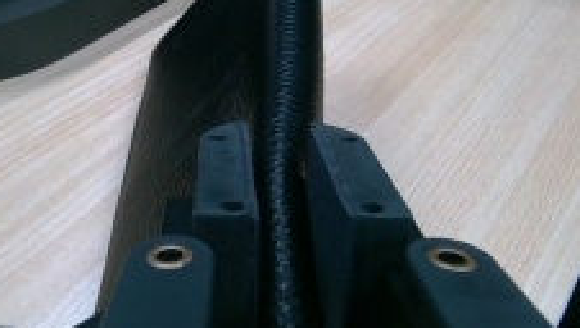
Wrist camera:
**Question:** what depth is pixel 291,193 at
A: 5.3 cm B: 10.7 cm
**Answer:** B

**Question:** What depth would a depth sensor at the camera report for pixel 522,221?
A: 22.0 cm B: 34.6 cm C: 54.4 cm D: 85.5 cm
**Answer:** A

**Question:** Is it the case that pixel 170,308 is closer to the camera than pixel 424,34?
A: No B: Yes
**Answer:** B

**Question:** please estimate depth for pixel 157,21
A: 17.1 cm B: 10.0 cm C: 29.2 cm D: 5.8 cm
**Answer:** C

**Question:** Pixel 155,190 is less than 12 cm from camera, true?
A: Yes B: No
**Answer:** B

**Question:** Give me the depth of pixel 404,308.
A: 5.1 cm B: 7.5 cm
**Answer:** B

